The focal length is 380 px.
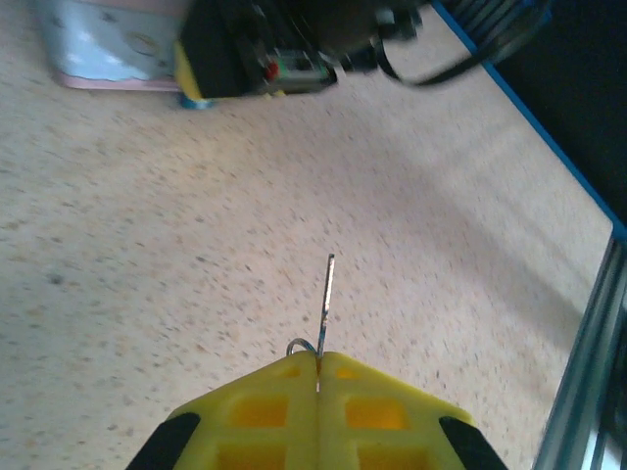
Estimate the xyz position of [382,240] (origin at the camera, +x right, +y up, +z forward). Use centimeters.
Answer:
(5.6, -0.5, 30.9)

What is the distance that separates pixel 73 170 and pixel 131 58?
80 millimetres

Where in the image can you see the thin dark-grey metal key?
[326, 299]

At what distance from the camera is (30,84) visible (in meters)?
0.222

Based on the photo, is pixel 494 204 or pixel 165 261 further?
pixel 494 204

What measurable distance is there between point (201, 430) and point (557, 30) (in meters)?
0.739

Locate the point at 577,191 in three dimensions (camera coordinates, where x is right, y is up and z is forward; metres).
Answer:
(0.395, 0.065, 0.565)

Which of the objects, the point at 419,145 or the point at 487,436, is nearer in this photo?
the point at 487,436

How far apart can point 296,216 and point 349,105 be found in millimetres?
157

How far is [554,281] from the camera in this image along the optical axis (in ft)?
1.365

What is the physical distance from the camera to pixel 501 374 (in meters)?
0.308

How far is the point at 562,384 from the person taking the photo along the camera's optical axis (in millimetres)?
341

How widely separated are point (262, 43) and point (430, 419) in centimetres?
15.7

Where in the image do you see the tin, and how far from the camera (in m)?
(113, 44), 0.225 m

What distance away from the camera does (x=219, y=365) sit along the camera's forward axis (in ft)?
0.669

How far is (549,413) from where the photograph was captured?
1.031 feet

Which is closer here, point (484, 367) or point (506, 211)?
point (484, 367)

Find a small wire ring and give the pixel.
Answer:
(301,343)

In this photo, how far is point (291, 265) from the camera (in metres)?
0.255

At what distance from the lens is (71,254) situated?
7.57 inches
